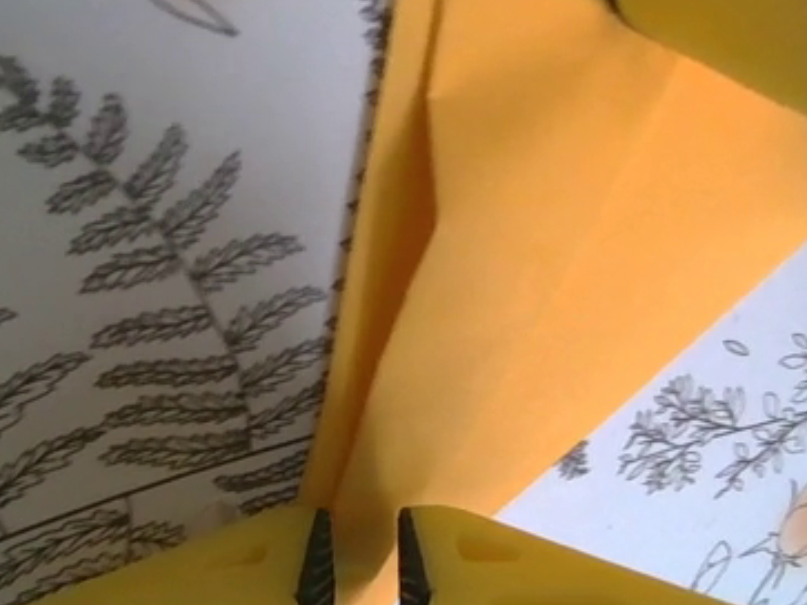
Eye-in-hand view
If the hand keeps moving straight where it points, how far until the fingertips are level with the orange-yellow paper at <579, 192>? Use a full sentence.
Looking down the gripper's axis, the fingertips are behind the orange-yellow paper at <579, 192> by 2.5 centimetres.
I'd like to know the vertical offset, gripper frame, from my fingers' line to the orange-yellow paper at <579, 192>. Use a full sentence.
The TCP, moving up or down in the tool frame to center on the orange-yellow paper at <579, 192>, needs to go 3.1 centimetres up.
From the wrist camera, does the orange-yellow paper at <579, 192> show up left or right of the gripper? Use a full sentence.
The side of the gripper that the orange-yellow paper at <579, 192> is on is the right.
